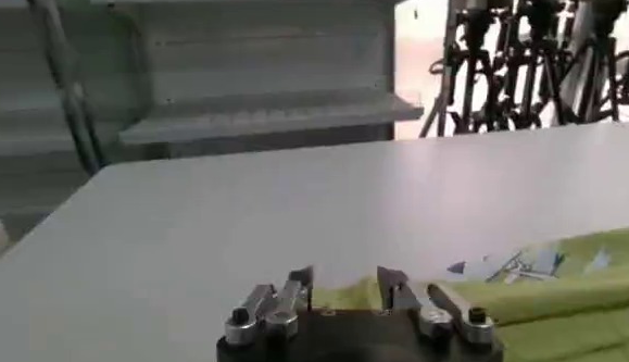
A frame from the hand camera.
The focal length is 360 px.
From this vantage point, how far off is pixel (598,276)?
The camera is 27.2 cm from pixel (598,276).
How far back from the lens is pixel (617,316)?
Estimated at 24.3 cm.
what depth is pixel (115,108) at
The depth is 107.4 cm.
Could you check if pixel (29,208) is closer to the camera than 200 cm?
yes
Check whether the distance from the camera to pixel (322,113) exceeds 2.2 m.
no
